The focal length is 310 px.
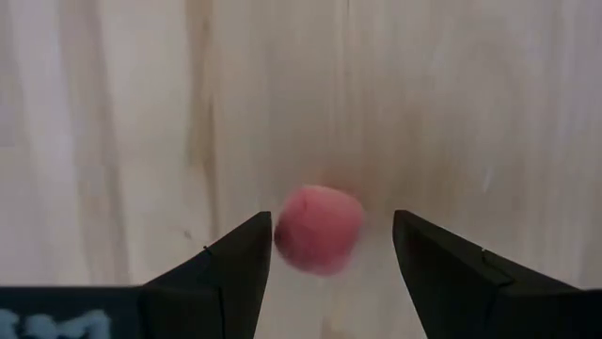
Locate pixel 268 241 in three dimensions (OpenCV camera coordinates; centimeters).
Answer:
(-1.1, 2.2, 9.6)

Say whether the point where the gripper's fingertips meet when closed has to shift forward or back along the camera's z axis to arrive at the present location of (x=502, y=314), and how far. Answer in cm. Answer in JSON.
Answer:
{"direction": "back", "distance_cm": 5.4}

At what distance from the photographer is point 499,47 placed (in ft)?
0.331

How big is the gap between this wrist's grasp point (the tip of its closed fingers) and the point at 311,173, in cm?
2.2

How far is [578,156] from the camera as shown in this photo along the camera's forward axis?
103mm

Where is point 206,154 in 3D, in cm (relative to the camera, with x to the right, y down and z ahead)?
(-4.0, -0.7, 12.8)

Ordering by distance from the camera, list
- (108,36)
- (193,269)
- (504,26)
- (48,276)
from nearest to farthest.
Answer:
1. (193,269)
2. (504,26)
3. (108,36)
4. (48,276)

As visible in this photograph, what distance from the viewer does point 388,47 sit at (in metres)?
0.107

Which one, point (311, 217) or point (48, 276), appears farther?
point (48, 276)

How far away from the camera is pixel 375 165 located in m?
0.116

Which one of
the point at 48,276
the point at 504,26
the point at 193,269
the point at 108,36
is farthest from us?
the point at 48,276

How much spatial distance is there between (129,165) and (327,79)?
95 mm

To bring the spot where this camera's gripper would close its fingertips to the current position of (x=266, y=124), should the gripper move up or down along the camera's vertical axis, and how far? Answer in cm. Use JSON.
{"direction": "up", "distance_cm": 3.7}

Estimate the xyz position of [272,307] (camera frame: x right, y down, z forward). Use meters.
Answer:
(-0.014, 0.061, 0.137)

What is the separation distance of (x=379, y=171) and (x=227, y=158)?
62 millimetres

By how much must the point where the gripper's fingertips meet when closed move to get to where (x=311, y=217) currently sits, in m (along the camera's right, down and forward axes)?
(-0.007, -0.002, 0.000)

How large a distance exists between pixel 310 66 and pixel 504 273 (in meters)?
0.088

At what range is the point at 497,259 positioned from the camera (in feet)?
0.223

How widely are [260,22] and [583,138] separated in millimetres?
120

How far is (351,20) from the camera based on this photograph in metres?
0.107

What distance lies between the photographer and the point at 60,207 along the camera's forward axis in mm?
147

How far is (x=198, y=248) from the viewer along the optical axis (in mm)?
138

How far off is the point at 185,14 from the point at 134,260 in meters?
0.113

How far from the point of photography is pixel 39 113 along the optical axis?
0.456 ft

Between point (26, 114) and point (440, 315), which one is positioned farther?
point (26, 114)

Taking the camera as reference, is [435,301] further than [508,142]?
No
